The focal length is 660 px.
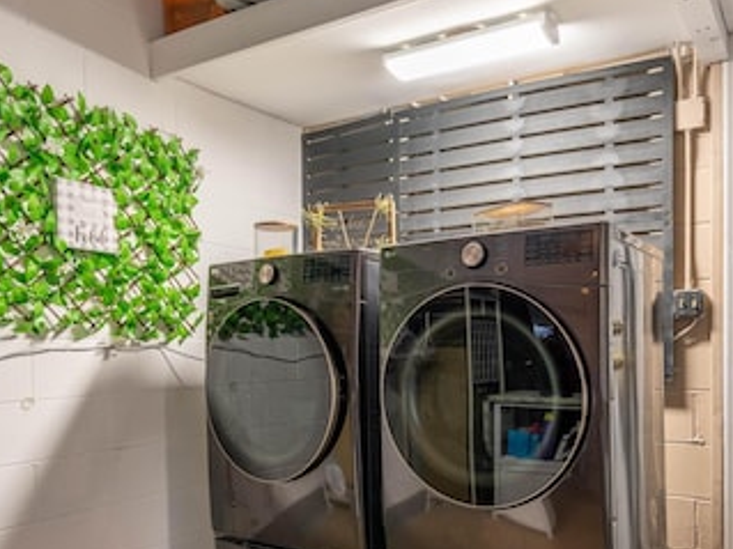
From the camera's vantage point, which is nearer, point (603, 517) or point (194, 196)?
point (603, 517)

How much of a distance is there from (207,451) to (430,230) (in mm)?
1323

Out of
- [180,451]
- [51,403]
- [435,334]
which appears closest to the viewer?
[435,334]

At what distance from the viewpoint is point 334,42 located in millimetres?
2422

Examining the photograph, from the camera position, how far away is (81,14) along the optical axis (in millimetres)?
2428

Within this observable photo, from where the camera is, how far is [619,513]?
1542 millimetres

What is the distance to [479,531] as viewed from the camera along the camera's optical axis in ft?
5.42

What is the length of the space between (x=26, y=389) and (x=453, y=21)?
1.81m

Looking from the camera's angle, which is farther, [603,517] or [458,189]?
[458,189]

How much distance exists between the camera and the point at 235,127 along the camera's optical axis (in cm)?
299

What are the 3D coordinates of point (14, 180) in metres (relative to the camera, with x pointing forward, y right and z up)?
(2.10, -1.05, 0.27)

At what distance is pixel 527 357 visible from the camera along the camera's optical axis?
5.39 ft

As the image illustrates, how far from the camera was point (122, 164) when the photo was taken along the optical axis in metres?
2.44

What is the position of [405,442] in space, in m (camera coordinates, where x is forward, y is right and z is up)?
(1.78, 0.11, -0.47)

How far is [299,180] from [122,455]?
5.17 ft

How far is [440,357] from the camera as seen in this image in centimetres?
177

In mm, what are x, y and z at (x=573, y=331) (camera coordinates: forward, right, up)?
(1568, 502, -142)

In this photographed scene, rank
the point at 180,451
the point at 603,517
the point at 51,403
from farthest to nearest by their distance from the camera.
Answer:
the point at 180,451 > the point at 51,403 > the point at 603,517

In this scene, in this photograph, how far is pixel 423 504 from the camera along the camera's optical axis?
1.74 meters

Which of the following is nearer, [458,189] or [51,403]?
[51,403]

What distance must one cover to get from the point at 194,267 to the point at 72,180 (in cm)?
57

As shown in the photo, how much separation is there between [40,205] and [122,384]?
66 cm

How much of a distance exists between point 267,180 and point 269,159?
104 mm
